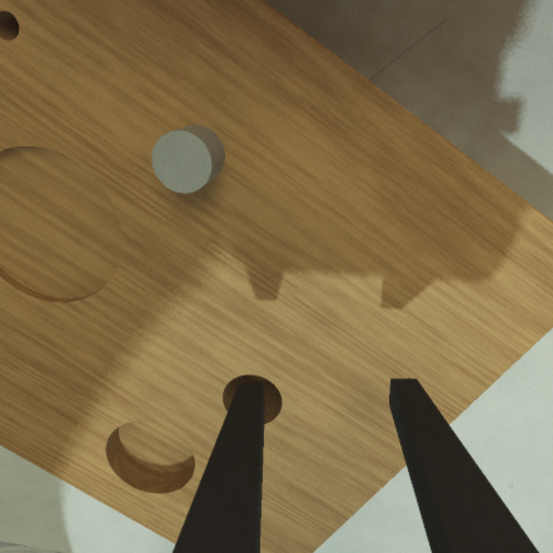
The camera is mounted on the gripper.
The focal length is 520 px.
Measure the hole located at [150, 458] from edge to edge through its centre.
1.4 inches
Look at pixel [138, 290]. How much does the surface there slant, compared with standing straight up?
90 deg
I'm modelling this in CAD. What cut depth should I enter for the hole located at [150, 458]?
0.5 inches
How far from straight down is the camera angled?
23 deg
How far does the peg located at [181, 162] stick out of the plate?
0.6 inches
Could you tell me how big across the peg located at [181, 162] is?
0.6 inches
